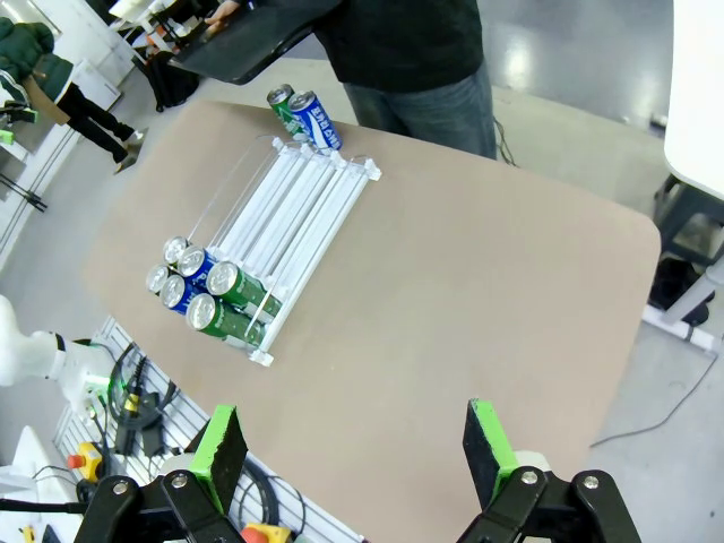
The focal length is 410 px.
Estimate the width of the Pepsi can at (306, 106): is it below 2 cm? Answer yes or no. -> no
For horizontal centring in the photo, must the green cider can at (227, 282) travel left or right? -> right
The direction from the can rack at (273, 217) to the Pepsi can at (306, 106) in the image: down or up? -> up
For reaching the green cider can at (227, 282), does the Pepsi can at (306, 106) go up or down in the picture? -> down
